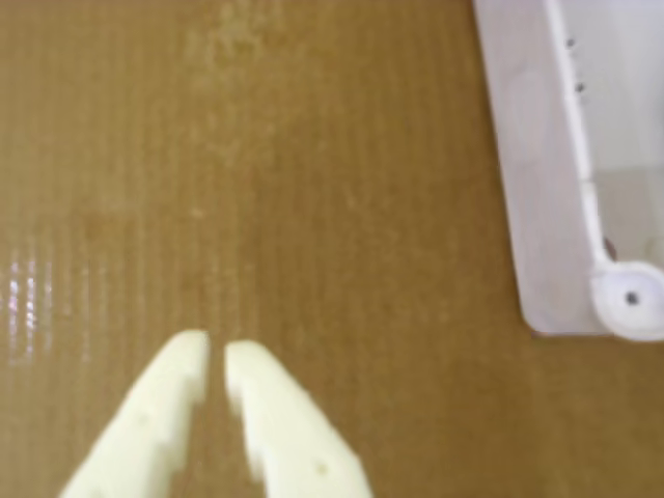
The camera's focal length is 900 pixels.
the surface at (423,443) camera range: 17.6 centimetres
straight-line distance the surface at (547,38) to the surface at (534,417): 7.6 centimetres
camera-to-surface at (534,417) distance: 17.6 centimetres
